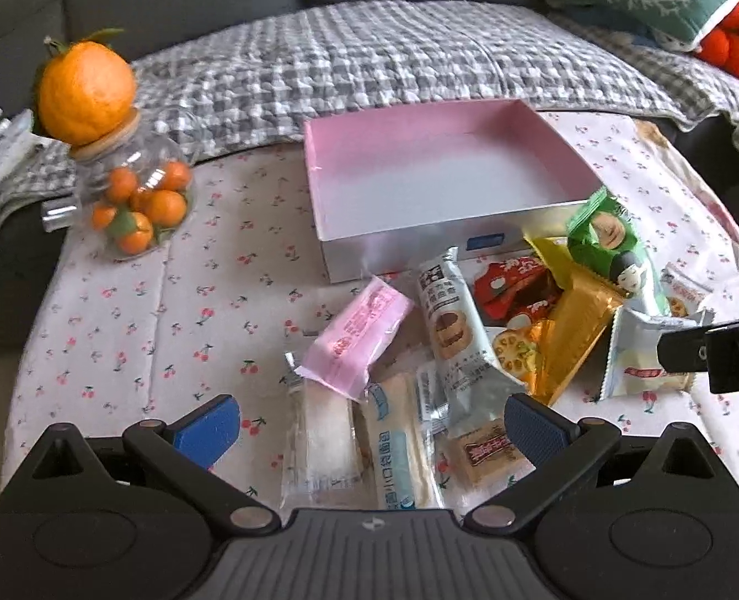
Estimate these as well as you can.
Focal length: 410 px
<question>Give me the depth of the spot at pixel (247, 403).</question>
<answer>26.2 cm</answer>
<question>Checking: how far is the cherry-print tablecloth at pixel (154, 301) from my camera right now?</question>
<answer>32.6 cm</answer>
<question>Where in the image do you see the gold packet, and how far from the camera (in centimetres)?</question>
<answer>(576, 338), 22.4 cm</answer>
<question>Depth of the spot at pixel (337, 150) from the viewer?</question>
<answer>42.5 cm</answer>
